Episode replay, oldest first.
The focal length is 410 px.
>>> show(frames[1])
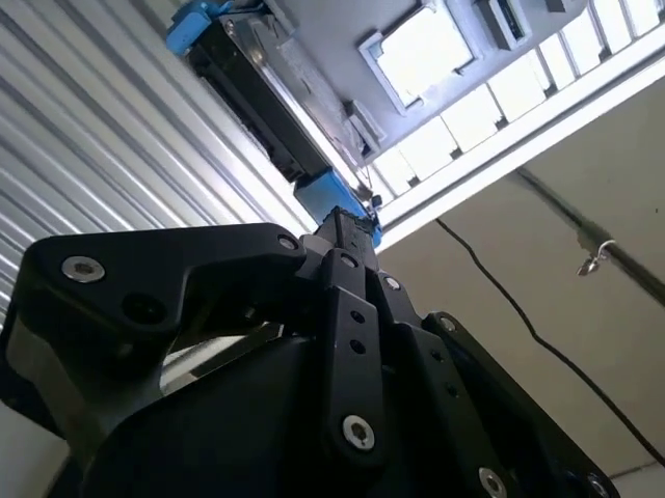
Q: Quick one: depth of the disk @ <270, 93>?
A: About 15.5 cm.
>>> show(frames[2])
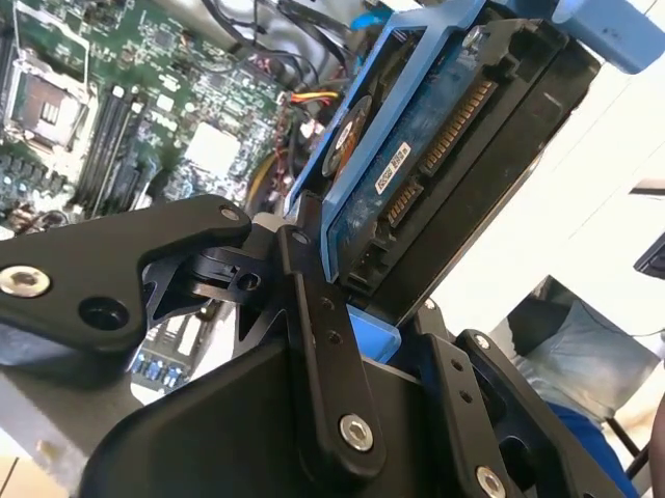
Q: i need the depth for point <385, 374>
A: About 9.4 cm.
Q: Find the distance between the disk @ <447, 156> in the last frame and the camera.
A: About 9.6 cm.
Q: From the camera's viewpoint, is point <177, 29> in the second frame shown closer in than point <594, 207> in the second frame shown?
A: Yes.
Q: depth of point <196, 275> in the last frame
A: About 10.4 cm.
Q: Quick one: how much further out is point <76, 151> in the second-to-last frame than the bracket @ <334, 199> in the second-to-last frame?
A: About 15.0 cm.
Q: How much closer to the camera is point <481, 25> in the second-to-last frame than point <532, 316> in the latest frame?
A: 83.5 cm.
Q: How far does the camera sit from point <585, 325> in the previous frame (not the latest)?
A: About 130.2 cm.
